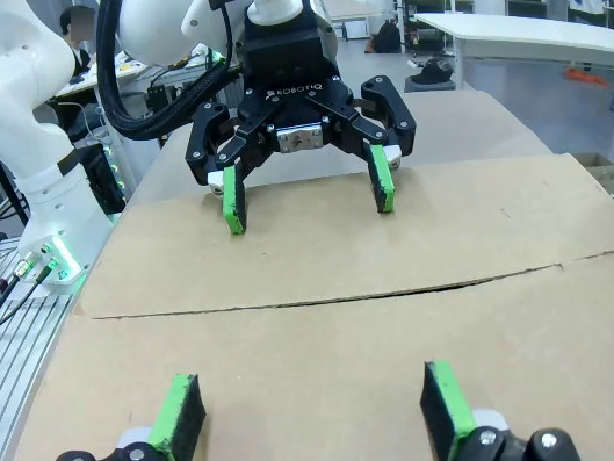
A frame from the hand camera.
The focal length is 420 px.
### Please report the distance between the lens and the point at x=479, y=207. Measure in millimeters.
259 millimeters

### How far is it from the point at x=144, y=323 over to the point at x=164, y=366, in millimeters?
48 millimeters

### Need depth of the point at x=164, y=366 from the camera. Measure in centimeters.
16.9 centimeters

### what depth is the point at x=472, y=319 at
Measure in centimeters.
17.0 centimeters

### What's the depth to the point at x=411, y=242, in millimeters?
241 millimeters

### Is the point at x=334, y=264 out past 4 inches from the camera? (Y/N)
Y

